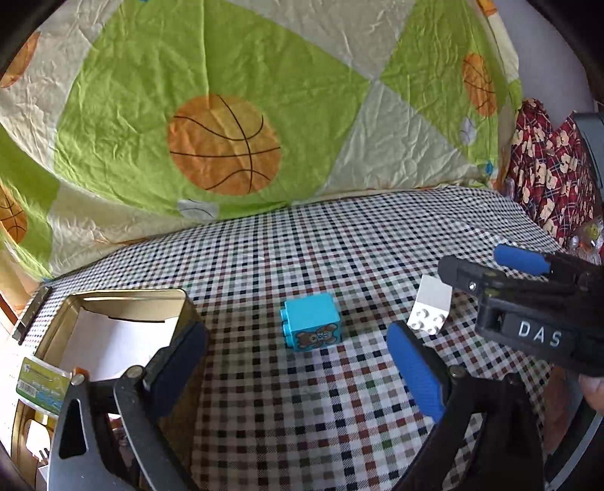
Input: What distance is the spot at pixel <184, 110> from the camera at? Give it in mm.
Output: roughly 232mm
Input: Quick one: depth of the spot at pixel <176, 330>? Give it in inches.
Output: roughly 5.6in
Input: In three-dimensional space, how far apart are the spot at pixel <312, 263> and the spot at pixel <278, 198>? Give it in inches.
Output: roughly 5.6in
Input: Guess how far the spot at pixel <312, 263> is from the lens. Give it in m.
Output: roughly 0.266m
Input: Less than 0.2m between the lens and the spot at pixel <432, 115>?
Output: no
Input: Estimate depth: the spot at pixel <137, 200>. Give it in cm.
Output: roughly 29.5cm
